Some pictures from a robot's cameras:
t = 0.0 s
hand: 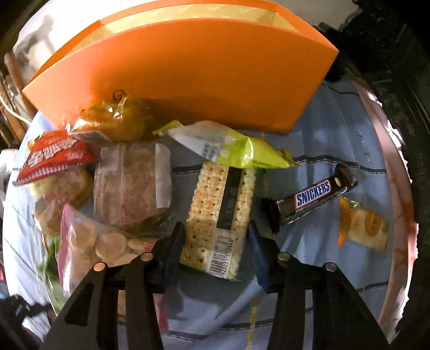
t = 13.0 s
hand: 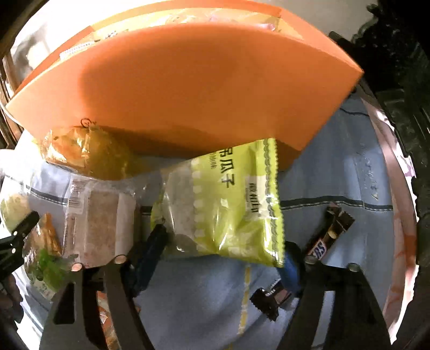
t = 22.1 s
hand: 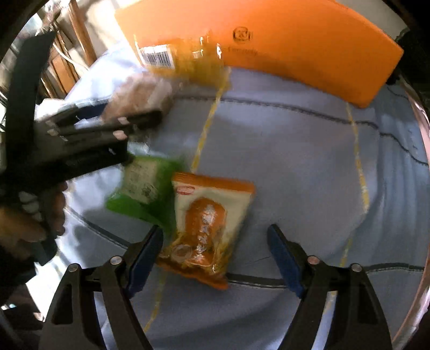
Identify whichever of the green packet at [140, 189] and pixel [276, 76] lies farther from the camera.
Pixel [276, 76], I'd say.
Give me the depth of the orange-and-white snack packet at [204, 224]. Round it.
Roughly 0.11 m.
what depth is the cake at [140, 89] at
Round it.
Close to 0.14 m.
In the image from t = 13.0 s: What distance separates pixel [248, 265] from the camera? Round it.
I'd estimate 0.12 m.
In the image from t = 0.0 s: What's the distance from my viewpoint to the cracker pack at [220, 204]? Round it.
Close to 0.12 m.
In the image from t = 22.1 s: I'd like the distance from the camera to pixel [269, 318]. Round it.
It's 0.09 m away.
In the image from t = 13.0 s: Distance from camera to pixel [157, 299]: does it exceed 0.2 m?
no
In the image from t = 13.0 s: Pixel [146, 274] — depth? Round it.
About 0.07 m from the camera.
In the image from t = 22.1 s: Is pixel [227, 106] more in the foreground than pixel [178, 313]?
no
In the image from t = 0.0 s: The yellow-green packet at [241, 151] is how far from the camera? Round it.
Estimated at 0.10 m.
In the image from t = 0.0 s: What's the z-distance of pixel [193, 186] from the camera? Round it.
Depth: 0.15 m.
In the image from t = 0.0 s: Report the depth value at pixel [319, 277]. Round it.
About 0.06 m from the camera.
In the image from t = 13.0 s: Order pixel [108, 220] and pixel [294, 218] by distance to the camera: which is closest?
Pixel [108, 220] is closest.
